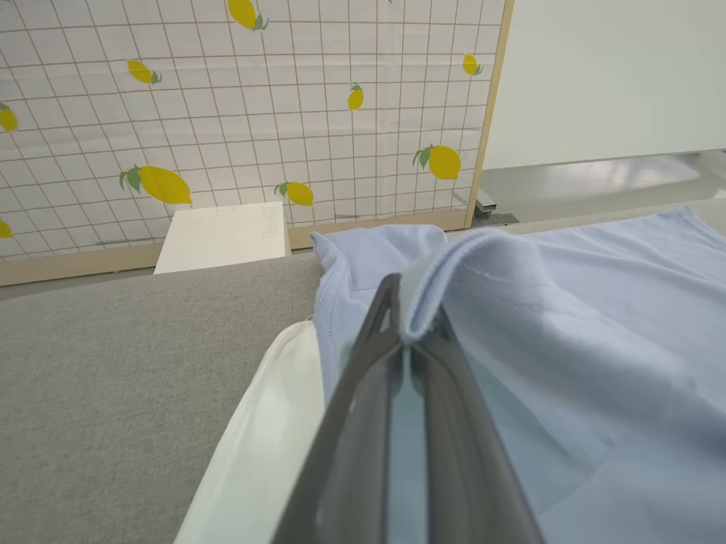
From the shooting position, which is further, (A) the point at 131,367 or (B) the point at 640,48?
(B) the point at 640,48

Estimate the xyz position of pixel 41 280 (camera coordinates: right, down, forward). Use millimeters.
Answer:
(-712, 19, 841)

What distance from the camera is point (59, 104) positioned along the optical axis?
61.8cm

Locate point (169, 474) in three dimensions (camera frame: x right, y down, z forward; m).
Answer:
(-0.101, 0.106, 0.199)

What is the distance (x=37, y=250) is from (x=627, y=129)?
1.57m

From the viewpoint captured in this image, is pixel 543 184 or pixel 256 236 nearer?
pixel 256 236

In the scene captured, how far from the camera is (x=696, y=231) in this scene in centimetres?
36.4

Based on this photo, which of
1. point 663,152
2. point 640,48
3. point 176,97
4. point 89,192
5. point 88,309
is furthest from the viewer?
point 663,152

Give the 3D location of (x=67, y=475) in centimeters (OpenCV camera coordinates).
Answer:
(-15.7, 10.9, 20.2)

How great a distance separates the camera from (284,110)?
69.4 cm

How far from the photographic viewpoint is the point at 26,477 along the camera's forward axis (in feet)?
0.66

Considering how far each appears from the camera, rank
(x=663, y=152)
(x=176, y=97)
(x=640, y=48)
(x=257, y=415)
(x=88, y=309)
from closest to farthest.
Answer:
(x=257, y=415) → (x=88, y=309) → (x=176, y=97) → (x=640, y=48) → (x=663, y=152)

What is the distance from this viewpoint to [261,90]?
2.174 ft

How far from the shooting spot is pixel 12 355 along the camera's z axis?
0.27m

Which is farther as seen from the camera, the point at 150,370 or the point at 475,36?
the point at 475,36

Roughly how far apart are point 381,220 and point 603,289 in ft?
2.11

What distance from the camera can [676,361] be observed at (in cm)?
22.6

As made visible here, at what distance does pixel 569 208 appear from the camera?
106.4 centimetres

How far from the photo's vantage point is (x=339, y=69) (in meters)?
0.66

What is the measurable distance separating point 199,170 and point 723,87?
153.1 centimetres

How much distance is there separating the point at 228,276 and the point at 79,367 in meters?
0.12

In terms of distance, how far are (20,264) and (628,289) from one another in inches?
42.55

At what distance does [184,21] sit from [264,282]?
1.704 feet
